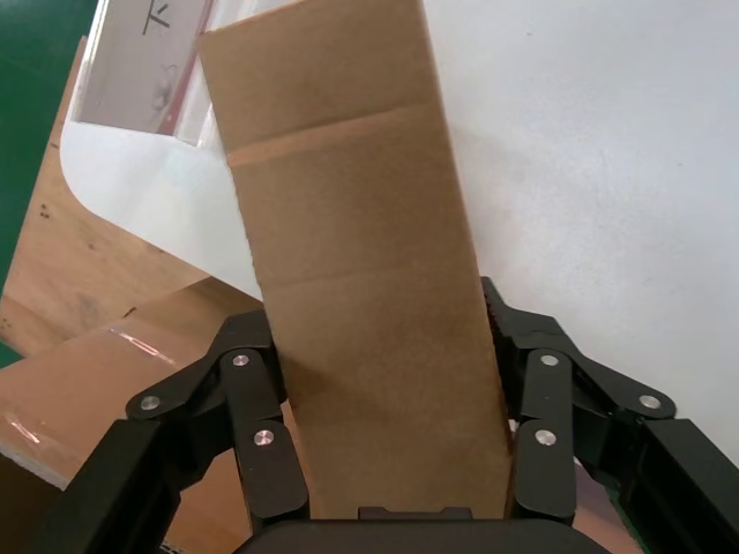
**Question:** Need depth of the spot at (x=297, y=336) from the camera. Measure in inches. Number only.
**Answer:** 5.1

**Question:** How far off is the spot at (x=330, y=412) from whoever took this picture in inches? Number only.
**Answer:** 5.2

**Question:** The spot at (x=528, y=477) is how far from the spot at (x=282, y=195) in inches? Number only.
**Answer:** 3.2

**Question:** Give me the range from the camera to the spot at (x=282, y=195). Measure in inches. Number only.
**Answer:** 4.8

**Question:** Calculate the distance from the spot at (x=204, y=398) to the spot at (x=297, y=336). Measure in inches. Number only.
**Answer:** 1.1

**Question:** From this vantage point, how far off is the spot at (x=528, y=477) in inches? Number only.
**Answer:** 3.4

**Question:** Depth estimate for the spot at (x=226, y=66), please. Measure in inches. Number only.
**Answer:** 4.6

